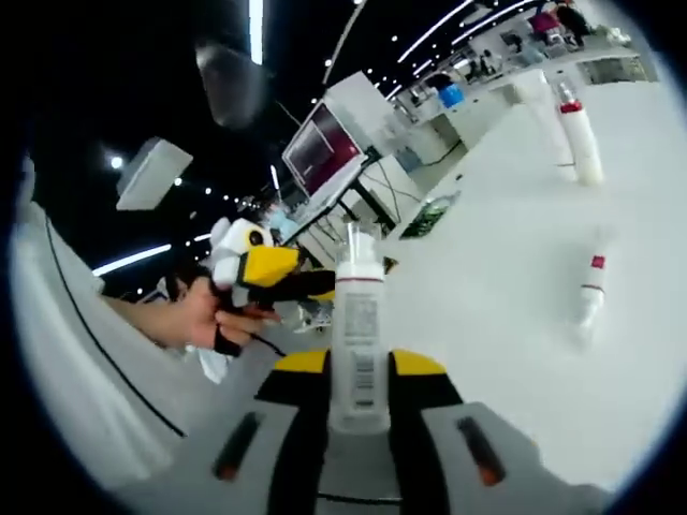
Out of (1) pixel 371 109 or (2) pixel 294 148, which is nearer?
(2) pixel 294 148

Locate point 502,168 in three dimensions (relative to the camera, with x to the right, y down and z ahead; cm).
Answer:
(33.1, -18.9, 41.7)

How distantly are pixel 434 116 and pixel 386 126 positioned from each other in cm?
129.3

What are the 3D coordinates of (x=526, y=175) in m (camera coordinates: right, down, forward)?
(0.329, -0.149, 0.334)

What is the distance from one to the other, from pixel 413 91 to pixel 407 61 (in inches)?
39.60

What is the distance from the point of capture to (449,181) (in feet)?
1.907

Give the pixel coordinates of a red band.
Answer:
[598, 262]

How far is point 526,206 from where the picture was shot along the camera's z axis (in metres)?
0.285

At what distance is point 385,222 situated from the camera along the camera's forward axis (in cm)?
91.9

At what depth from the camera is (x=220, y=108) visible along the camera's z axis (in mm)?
657

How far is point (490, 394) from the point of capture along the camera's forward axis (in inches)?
5.83

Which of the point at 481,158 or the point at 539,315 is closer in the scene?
the point at 539,315

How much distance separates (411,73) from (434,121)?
242.1 centimetres

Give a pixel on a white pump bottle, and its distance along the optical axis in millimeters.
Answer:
[356, 327], 100 millimeters

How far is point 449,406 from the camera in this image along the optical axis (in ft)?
0.201

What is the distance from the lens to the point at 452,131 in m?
3.372

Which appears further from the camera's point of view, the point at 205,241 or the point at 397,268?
the point at 205,241

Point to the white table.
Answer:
[505,258]

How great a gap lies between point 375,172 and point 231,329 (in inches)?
79.36

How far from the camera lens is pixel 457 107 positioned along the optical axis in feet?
7.438
